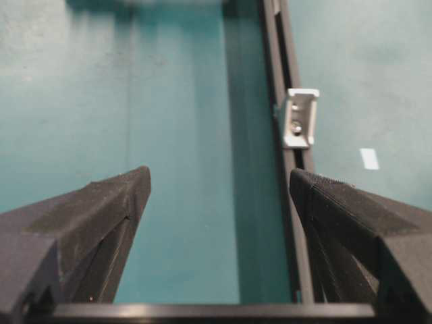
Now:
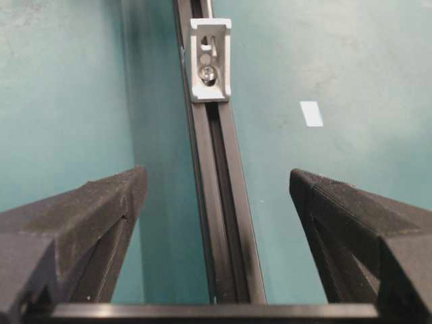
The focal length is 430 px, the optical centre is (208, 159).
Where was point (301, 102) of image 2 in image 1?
[361, 149]
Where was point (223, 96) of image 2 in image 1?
[307, 145]
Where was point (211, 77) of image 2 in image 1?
[298, 130]
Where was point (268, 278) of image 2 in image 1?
hidden
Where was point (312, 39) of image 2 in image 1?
[371, 98]
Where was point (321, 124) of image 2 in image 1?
[377, 167]
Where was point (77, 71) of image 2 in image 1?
[189, 116]
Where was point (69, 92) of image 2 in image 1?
[184, 132]
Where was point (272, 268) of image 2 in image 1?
hidden
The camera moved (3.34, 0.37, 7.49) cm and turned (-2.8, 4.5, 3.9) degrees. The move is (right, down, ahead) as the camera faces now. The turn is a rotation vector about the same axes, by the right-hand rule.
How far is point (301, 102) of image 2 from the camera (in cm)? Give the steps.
Same point in image 1: (361, 149)
Lens distortion: small
Corrected for the turn = (361, 149) rotated by (2.8, -4.5, -3.9) degrees = (323, 119)
Shift in x = 323 - 301 = 22 px
Pixels from centre = 323 - 208 = 115 px
Depth = (focal length · move right - pixels from centre · move ahead) / shift = (430 · 3.34 - 115 · 7.49) / 22 = (1436.2 - 861.35) / 22 = 574.85 / 22 = 26.1 cm
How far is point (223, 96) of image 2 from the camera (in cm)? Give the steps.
Same point in image 1: (307, 145)
Lens distortion: small
Corrected for the turn = (307, 145) rotated by (2.8, -4.5, -3.9) degrees = (270, 119)
Shift in x = 270 - 223 = 47 px
Pixels from centre = 270 - 208 = 62 px
Depth = (focal length · move right - pixels from centre · move ahead) / shift = (430 · 3.34 - 62 · 7.49) / 47 = (1436.2 - 464.38) / 47 = 971.82 / 47 = 20.7 cm
